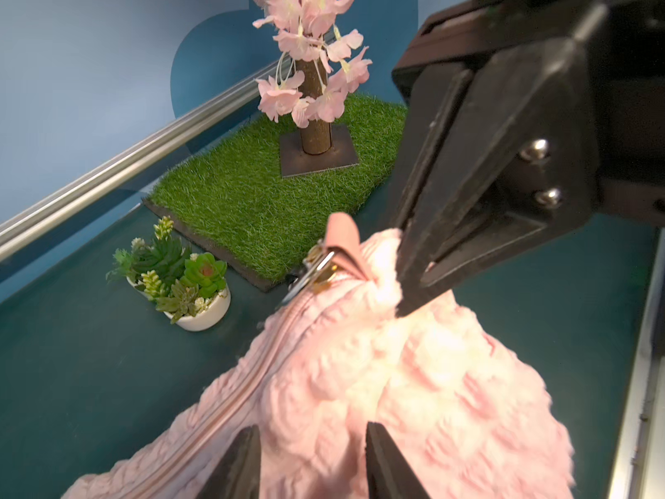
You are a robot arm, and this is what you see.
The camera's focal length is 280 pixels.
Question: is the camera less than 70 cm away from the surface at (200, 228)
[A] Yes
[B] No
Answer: A

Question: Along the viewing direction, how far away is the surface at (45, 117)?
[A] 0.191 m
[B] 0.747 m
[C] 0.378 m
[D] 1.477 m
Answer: C

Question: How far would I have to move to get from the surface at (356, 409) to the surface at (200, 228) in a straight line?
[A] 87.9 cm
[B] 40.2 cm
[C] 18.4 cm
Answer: B

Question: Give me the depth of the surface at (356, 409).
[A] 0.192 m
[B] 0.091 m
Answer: B

